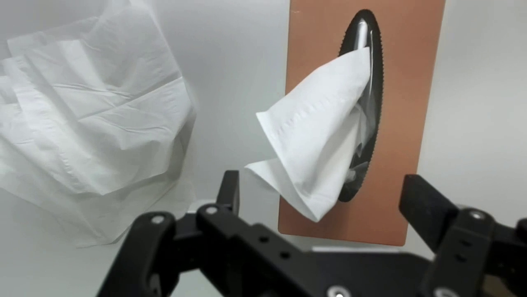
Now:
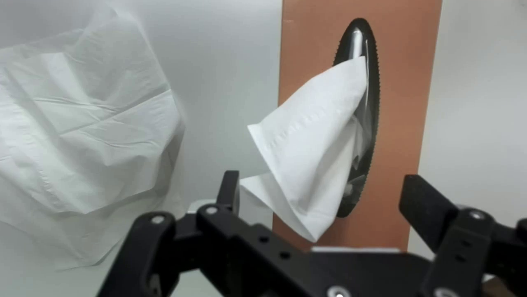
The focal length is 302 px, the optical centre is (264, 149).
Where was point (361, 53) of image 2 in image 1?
[366, 44]
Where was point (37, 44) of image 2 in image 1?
[55, 32]
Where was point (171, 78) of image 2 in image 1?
[183, 65]
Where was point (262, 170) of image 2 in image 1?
[270, 155]
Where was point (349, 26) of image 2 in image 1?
[355, 17]
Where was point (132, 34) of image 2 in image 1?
[145, 22]
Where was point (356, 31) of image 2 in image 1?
[362, 22]
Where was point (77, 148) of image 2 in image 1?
[94, 132]
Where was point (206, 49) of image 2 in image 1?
[216, 37]
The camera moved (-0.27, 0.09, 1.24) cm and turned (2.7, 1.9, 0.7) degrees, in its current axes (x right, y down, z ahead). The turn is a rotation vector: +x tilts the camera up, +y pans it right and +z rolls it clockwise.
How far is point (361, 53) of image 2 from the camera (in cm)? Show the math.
Match in image 1: (366, 44)
Lens distortion: small
Corrected for the turn = (366, 44) rotated by (-2.7, -1.9, -0.7) degrees = (352, 60)
Shift in x = 352 - 361 = -9 px, too small to triangulate
Estimated depth ≈ 22.3 cm
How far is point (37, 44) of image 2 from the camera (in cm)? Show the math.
Match in image 1: (55, 32)
Lens distortion: small
Corrected for the turn = (55, 32) rotated by (-2.7, -1.9, -0.7) degrees = (42, 48)
Shift in x = 42 - 37 = 5 px, too small to triangulate
Estimated depth ≈ 38.2 cm
